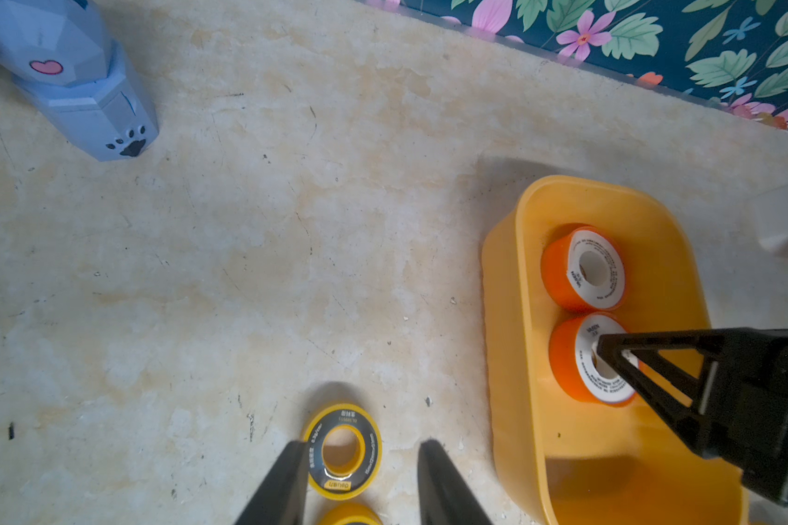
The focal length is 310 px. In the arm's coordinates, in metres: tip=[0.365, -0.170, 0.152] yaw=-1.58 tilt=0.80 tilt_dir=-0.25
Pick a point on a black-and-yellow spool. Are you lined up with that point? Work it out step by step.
Black-and-yellow spool: at (341, 450)
Spot straight below the gripper: (326, 417)
Error right in the picture ≈ 0.013 m
Error up in the picture ≈ -0.022 m
Picture right, in the arm's axes = (cos(yaw), sin(yaw)) = (cos(-1.58), sin(-1.58)) = (-0.009, -1.000)
Picture up, in the arm's axes = (-sin(yaw), cos(yaw)) = (1.000, -0.009)
Move = error right * picture right + error up * picture up = 0.013 * (-0.009, -1.000) + (-0.022) * (1.000, -0.009) = (-0.022, -0.013) m
Target = tip + move = (0.365, -0.170) + (-0.022, -0.013) = (0.343, -0.183) m
Length of the move = sqrt((-0.022)^2 + (-0.013)^2) = 0.026 m
Lined up (within 0.02 m)? 0.026 >= 0.02, so no
